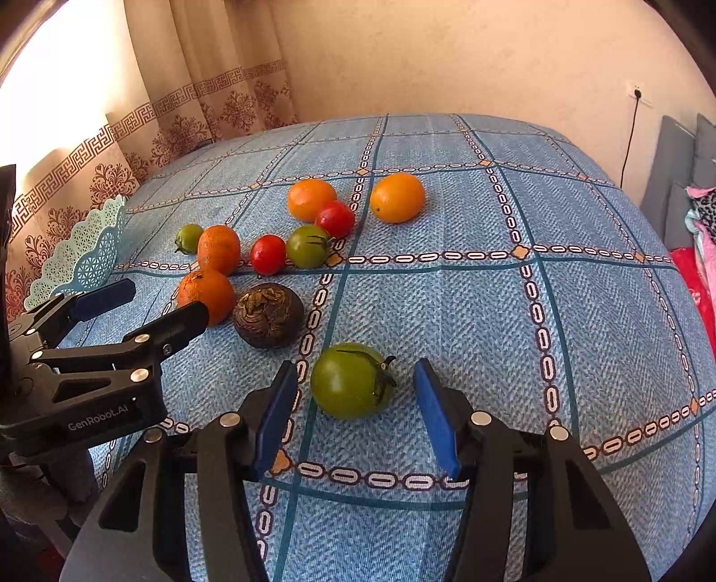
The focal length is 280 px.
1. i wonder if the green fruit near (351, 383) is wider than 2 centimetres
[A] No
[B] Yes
B
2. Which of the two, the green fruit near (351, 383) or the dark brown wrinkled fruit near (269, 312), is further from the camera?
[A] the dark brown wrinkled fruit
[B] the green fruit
A
